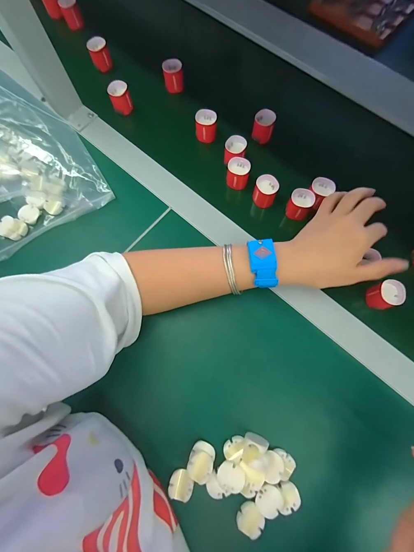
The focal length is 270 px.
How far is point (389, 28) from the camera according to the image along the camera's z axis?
1.530ft

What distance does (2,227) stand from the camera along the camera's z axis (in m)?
0.369

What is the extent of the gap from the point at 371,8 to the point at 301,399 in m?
0.666

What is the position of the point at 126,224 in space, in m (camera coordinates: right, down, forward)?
(-0.109, -0.070, 0.370)

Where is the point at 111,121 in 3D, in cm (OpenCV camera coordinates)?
(-15.8, -25.6, 45.0)

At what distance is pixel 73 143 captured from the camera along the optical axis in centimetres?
40.3

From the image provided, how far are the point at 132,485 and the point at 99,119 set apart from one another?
48.1 centimetres

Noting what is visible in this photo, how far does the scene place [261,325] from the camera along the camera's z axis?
1.078 feet

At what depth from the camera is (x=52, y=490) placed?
15.7 centimetres

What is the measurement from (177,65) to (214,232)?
0.287 metres

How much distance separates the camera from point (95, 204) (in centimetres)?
37.6

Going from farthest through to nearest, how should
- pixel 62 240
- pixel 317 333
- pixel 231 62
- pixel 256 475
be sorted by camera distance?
pixel 231 62
pixel 62 240
pixel 317 333
pixel 256 475

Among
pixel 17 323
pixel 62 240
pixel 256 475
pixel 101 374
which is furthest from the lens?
pixel 62 240

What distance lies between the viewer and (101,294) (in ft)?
0.782

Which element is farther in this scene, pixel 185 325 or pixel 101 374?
pixel 185 325

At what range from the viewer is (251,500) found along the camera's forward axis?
280mm

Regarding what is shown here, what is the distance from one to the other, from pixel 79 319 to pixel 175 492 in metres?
0.213

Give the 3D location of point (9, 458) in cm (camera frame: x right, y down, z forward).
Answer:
(-9.8, 9.1, 13.5)

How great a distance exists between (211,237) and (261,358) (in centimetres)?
16.9

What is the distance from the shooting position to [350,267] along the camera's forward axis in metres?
0.281

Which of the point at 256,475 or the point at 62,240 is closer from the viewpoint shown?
the point at 256,475

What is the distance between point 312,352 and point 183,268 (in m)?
0.180

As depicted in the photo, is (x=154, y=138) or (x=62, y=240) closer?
(x=62, y=240)
